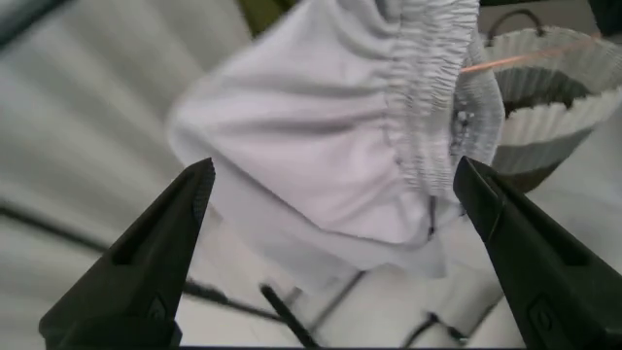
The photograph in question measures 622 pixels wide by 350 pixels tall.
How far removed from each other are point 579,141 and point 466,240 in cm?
45.8

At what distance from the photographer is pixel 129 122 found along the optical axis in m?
1.08

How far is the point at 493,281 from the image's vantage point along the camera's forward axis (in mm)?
1032

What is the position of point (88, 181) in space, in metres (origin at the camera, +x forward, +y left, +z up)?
(1.116, 0.797, -0.018)

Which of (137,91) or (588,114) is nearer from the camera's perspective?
(588,114)

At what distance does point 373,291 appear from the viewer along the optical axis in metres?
1.16

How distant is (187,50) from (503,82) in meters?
1.12

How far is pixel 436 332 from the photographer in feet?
3.35

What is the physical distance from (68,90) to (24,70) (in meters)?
0.11

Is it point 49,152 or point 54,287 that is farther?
point 54,287

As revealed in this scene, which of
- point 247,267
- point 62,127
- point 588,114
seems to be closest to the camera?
point 588,114

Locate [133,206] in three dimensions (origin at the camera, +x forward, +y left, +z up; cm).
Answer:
(128.6, 72.9, -12.6)

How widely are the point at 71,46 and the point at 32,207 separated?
516 millimetres

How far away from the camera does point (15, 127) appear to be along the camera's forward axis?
34.99 inches

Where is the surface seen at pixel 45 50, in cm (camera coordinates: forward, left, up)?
(82.9, 71.3, 34.0)

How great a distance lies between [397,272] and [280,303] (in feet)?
1.53

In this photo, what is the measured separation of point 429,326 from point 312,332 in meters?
0.41

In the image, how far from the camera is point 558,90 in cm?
102.9

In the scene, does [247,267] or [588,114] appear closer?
[588,114]

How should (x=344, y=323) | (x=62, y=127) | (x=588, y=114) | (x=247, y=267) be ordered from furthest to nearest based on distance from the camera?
(x=247, y=267) → (x=344, y=323) → (x=62, y=127) → (x=588, y=114)

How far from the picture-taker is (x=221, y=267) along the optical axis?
4.739 feet

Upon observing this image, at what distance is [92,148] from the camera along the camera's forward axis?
1053 millimetres

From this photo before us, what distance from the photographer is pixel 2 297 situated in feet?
3.49
